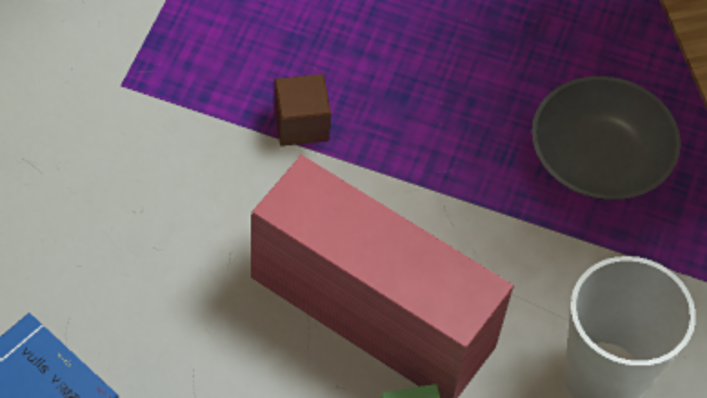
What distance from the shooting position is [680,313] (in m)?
1.03

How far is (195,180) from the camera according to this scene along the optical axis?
1149 mm

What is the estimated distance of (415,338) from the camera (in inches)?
40.67

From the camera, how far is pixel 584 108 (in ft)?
3.89

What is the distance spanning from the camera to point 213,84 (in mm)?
1190

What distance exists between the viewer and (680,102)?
120.3 centimetres
